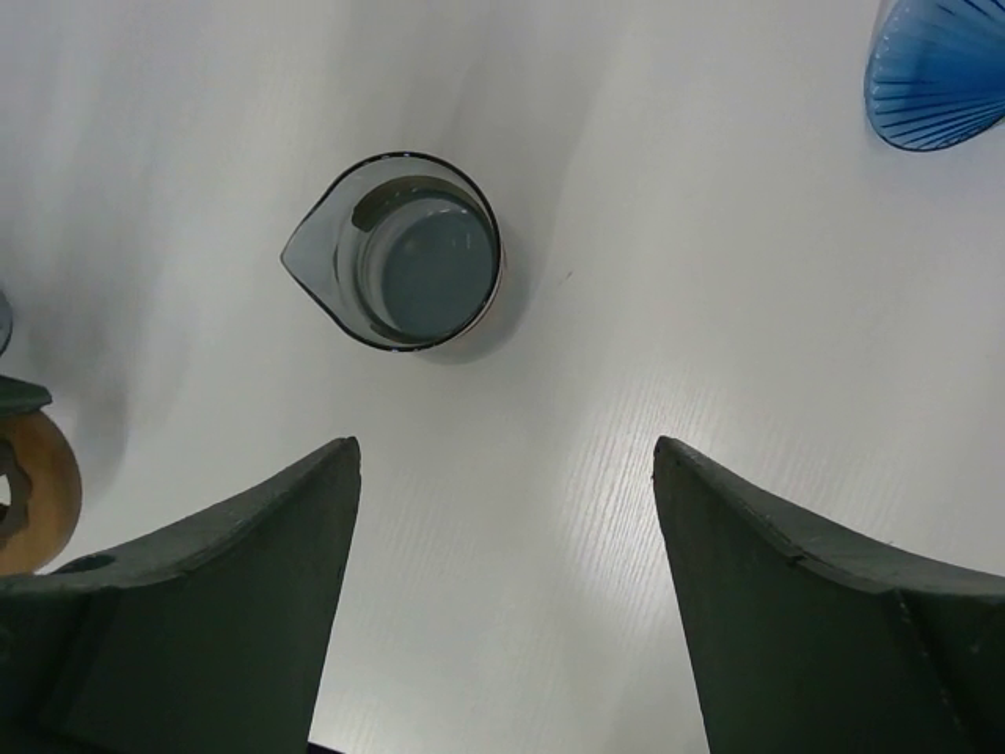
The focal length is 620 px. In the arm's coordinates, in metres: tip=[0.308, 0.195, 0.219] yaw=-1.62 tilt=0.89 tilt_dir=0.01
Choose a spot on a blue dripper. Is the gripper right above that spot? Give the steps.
Blue dripper: pixel (942, 65)
Spot straight below the gripper: (536, 408)
Error right in the picture ≈ 0.214 m
Error up in the picture ≈ 0.181 m
Picture right, in the arm's axes = (cos(yaw), sin(yaw)) = (cos(-1.62), sin(-1.62)) = (-0.049, -0.999)
Picture up, in the arm's axes = (-sin(yaw), cos(yaw)) = (0.999, -0.049)
Move = error right · picture right + error up · picture up = 0.214 · (-0.049, -0.999) + 0.181 · (0.999, -0.049) = (0.170, -0.223) m
Target = tip + move = (0.308, 0.195) + (0.170, -0.223) = (0.478, -0.028) m
Distance to move = √(0.170² + (-0.223)²) = 0.280 m
Lined up (within 0.02 m)? 0.280 ≥ 0.02, so no
